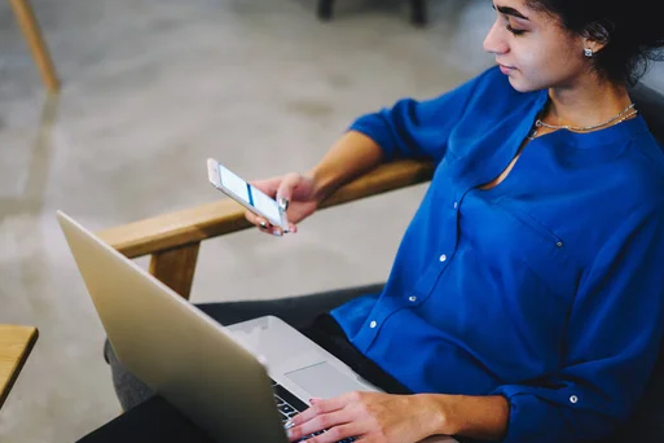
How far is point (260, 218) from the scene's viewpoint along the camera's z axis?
1342 millimetres

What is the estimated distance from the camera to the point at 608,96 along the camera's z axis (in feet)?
3.83

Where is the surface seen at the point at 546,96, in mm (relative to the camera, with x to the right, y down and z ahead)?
(305, -177, 1258)

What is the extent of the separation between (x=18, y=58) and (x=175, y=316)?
2.62 metres

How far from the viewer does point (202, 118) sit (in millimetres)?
2921

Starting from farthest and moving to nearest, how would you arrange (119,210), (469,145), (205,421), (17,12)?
(17,12), (119,210), (469,145), (205,421)

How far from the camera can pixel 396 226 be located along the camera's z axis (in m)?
2.49

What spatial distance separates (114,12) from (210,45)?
505 millimetres

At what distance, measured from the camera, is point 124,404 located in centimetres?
134

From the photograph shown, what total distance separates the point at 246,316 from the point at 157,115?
1660 millimetres

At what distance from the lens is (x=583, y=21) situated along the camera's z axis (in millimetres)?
1080

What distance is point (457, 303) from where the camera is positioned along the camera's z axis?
1249 millimetres

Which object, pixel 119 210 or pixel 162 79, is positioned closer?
pixel 119 210

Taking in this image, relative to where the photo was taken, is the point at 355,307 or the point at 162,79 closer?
the point at 355,307

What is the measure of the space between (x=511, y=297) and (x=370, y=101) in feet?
6.24

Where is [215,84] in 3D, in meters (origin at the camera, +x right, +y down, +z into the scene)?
(-0.41, -0.48, 3.11)

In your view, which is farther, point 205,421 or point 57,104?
point 57,104

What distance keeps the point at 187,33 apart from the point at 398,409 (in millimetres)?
2624

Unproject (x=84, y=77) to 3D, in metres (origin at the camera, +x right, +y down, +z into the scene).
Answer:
(-0.87, -0.51, 3.15)

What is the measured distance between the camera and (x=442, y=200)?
1.29 m

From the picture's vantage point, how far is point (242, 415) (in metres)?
0.95

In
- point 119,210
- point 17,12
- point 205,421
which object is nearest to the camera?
point 205,421

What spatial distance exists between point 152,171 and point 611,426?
183 centimetres
